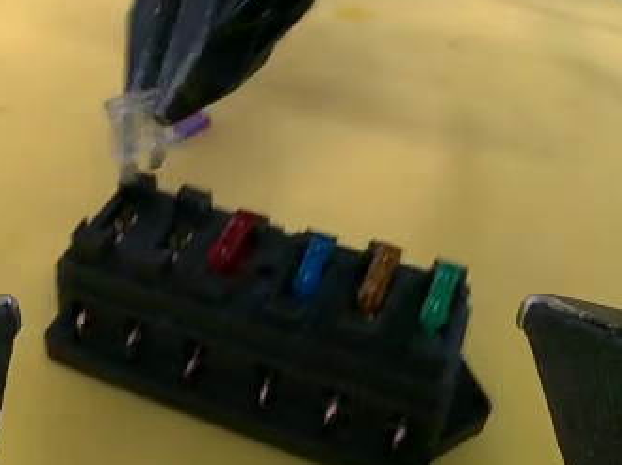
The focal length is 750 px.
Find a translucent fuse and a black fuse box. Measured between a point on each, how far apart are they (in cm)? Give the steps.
Translucent fuse: at (372, 292), depth ≈ 16.1 cm
Black fuse box: at (183, 311), depth ≈ 16.9 cm
Offset in the image plane ≈ 4.1 cm
Depth offset = 16.9 - 16.1 = 0.8 cm
Total distance = √(offset in the image plane² + depth offset²) = √(4.1² + 0.8²) = 4.2 cm
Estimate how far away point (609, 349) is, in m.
0.082
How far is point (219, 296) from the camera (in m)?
0.167
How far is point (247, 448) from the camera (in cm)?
17.8
